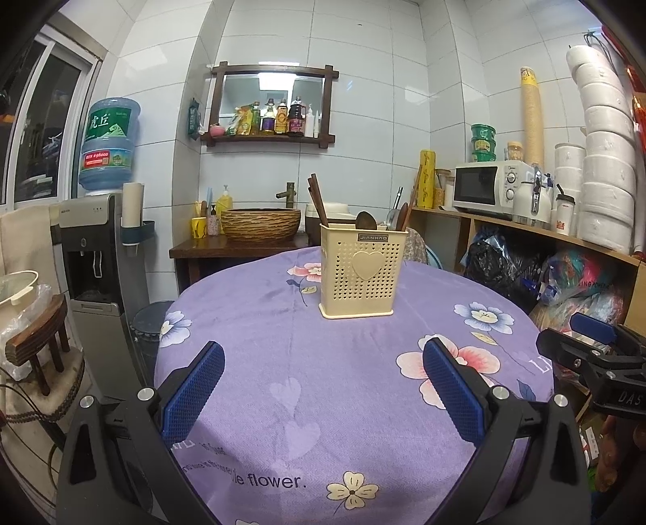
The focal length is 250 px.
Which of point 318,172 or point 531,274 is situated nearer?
point 531,274

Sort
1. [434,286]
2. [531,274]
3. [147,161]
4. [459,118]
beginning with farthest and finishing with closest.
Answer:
[459,118], [147,161], [531,274], [434,286]

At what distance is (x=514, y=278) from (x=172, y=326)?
1.030m

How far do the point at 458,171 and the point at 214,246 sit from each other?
1275 millimetres

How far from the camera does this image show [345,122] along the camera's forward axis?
132.3cm

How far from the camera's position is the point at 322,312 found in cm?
43.2

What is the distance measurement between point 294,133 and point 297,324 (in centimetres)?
115.5

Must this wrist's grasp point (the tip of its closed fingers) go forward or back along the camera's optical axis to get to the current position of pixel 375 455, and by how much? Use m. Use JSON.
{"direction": "forward", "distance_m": 0.038}

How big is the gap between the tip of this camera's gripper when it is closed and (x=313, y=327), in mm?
263

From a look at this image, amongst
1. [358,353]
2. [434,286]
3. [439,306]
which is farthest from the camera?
[434,286]

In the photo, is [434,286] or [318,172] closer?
[434,286]

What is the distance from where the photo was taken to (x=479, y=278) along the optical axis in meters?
0.844

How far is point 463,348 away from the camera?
1.081 feet

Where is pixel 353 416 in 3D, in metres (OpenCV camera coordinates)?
(0.029, 0.145, 0.217)

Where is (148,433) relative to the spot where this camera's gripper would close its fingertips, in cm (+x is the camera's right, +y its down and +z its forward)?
(-4.9, 1.1, -8.6)

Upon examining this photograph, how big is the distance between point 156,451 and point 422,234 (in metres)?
1.755

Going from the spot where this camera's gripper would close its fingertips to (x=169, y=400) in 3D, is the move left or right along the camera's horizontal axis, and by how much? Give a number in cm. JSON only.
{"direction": "left", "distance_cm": 5.1}

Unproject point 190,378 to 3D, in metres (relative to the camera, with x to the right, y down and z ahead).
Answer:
(-0.050, 0.041, 0.078)

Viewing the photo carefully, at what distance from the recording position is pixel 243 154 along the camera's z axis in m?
1.262

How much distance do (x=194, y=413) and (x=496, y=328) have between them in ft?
1.636

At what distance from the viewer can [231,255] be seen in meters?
0.961

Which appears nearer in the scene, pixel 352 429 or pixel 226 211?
pixel 352 429

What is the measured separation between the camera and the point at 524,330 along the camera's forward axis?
14.52 inches

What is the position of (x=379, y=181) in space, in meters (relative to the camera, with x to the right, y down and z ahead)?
(0.354, -0.565, 1.473)

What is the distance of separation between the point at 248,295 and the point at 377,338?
0.892 feet

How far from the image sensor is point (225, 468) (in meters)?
0.144

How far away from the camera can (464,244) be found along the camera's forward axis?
4.046ft
